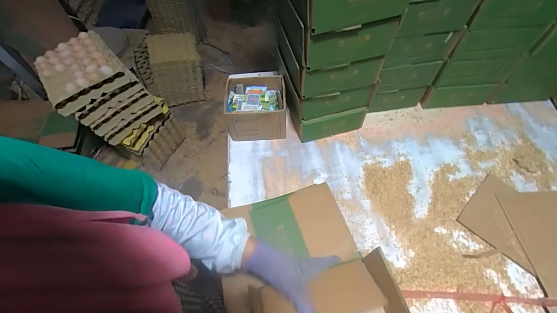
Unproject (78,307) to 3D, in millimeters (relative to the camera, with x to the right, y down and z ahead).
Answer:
(-146, 111, 197)

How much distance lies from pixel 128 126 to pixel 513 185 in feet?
4.702

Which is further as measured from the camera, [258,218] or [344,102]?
[344,102]

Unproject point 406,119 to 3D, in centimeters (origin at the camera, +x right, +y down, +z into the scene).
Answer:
(39.3, -11.3, 82.7)

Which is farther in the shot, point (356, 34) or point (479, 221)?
point (479, 221)

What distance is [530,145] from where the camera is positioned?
0.766 metres

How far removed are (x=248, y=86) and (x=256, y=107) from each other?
0.083 metres

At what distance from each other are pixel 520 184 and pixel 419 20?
497mm

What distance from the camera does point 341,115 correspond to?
2.423 feet

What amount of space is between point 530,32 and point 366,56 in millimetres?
434

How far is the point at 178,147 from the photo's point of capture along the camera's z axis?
5.380 ft

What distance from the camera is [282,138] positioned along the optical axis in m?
0.797

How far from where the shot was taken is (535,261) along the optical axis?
0.590 meters

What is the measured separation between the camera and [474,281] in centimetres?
57.5

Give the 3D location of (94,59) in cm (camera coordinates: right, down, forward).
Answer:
(-70.7, -37.3, 103.1)

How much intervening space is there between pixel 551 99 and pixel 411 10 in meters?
0.667

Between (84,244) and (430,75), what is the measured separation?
83.3 cm

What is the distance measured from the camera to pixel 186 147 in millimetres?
1668

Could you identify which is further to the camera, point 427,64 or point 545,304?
point 427,64

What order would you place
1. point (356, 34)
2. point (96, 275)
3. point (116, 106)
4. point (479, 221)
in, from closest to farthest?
point (96, 275) < point (356, 34) < point (479, 221) < point (116, 106)

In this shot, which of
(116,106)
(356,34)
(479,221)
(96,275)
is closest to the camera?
(96,275)

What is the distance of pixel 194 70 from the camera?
164.3 centimetres

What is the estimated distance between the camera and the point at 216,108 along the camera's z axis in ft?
6.102
